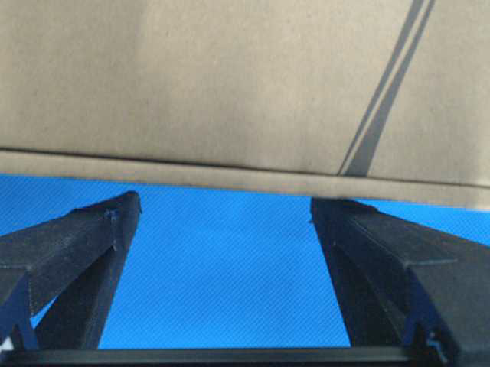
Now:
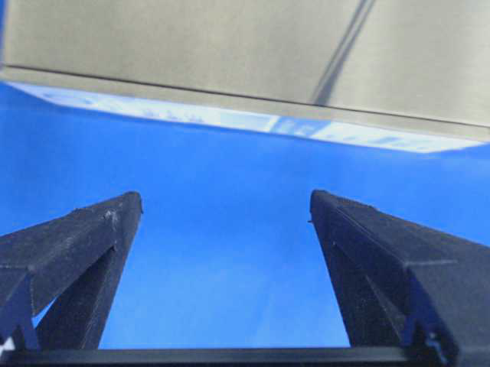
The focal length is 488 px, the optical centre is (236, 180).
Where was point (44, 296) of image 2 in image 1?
on the gripper
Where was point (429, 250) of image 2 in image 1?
on the gripper
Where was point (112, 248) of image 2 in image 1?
on the gripper
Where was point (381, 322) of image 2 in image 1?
on the gripper
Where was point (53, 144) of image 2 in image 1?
out of view
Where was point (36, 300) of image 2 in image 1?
on the gripper
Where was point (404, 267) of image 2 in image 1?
on the gripper
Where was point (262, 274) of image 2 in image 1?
out of view
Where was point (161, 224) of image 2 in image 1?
hidden
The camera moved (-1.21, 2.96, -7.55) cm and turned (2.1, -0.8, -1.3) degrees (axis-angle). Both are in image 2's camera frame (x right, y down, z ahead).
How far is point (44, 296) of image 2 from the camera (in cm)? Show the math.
Match in image 1: it moves with the camera, so can't triangulate
Estimated depth ~ 9.8 cm
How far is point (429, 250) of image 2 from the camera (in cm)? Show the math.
Match in image 1: it moves with the camera, so can't triangulate
Estimated depth ~ 10.2 cm
